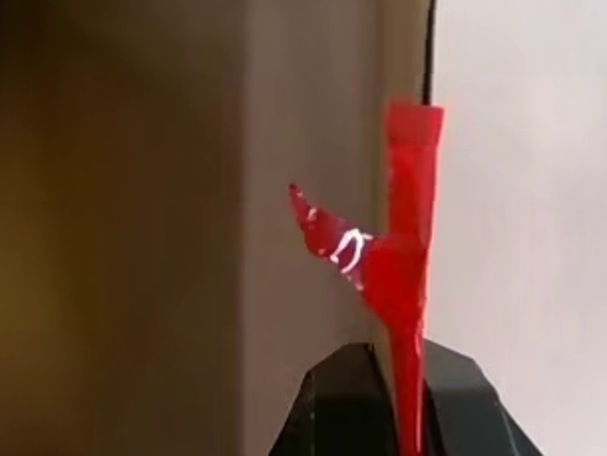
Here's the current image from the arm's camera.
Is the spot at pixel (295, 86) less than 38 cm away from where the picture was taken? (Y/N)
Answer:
Y
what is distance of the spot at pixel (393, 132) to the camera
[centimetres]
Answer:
about 7.1 cm
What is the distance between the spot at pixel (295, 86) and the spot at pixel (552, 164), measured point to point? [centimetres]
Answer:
about 6.6 cm
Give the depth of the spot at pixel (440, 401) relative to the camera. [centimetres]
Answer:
about 7.1 cm
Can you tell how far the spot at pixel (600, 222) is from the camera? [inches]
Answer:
about 7.2 in
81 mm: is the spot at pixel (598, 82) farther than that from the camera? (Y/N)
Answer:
Y
